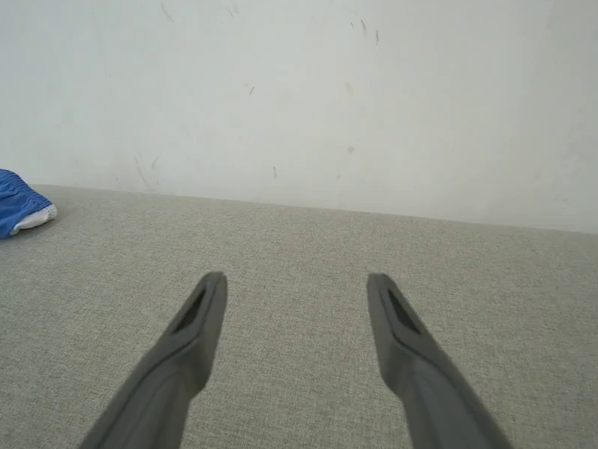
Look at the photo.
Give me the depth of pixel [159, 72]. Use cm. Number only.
57.4
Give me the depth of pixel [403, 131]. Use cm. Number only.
53.2
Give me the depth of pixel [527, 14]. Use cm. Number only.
42.9
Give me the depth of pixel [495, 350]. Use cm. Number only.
26.4
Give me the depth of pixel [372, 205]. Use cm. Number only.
60.4
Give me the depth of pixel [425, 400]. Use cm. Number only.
6.9
